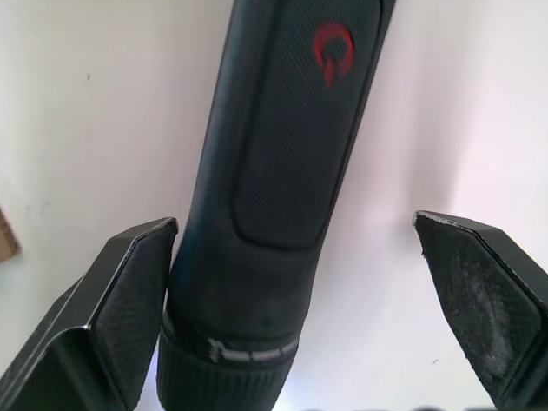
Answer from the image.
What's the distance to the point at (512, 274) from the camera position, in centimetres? Approximately 6.4 cm
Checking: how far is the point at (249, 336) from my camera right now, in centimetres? Approximately 8.3 cm
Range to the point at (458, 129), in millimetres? Approximately 105 mm
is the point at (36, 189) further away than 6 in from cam No
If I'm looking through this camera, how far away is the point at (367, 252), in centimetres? Approximately 10.9 cm
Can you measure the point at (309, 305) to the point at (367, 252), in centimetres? Approximately 2.5 cm
